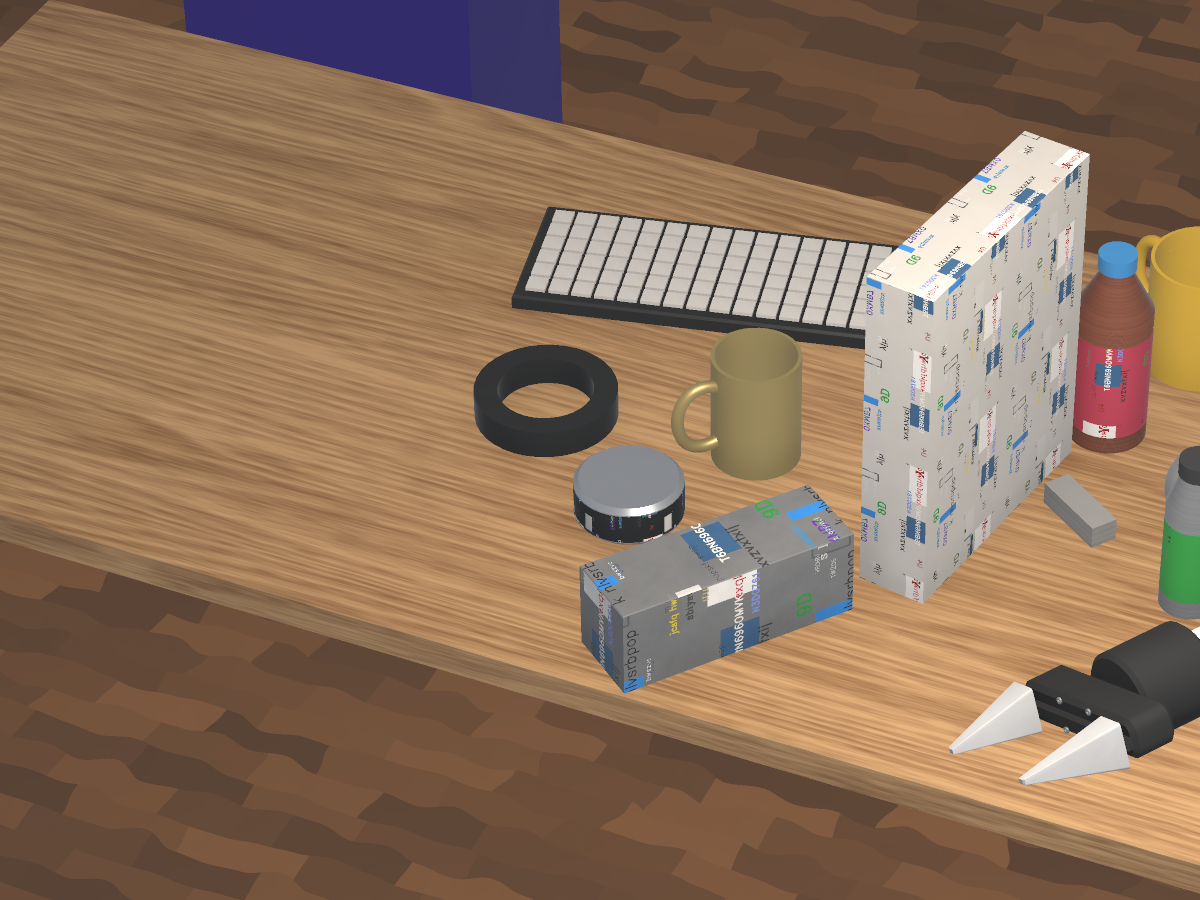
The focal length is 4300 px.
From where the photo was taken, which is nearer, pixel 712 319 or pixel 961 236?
pixel 961 236

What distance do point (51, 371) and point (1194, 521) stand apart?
3.062ft

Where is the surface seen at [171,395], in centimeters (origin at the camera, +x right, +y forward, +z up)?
(-34.0, 340.4, 4.3)

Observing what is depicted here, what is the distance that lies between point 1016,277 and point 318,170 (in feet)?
2.50

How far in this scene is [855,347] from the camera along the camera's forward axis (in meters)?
3.43

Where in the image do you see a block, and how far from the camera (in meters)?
[1080, 510], 3.240 meters

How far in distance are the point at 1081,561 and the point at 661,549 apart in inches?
13.01

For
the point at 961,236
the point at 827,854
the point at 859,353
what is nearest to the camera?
the point at 961,236

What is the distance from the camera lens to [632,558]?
3119mm

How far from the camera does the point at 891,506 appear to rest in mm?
3149

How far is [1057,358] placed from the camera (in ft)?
10.62

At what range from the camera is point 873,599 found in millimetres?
3192

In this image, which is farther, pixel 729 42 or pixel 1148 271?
pixel 729 42

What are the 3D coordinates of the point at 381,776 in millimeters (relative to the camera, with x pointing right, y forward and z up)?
(-209, 4110, -312)

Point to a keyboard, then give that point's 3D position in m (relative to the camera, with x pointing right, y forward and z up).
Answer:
(699, 276), at (0.081, 3.487, 0.141)

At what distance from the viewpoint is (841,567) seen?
315.1 cm

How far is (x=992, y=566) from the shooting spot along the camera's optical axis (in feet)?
10.56

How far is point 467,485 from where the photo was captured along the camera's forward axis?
330.7cm

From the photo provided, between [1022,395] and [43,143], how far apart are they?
3.128ft
